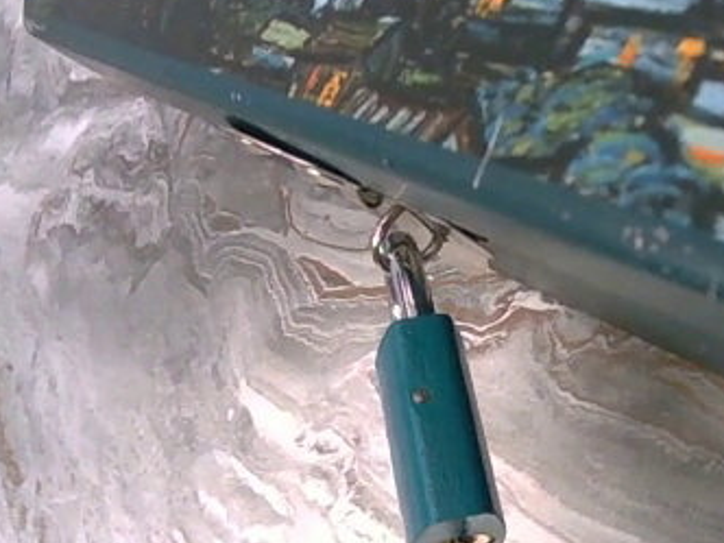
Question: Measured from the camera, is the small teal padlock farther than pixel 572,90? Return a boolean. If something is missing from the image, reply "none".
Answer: True

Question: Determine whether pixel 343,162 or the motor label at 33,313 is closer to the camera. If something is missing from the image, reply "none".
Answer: none

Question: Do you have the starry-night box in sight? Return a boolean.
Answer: True

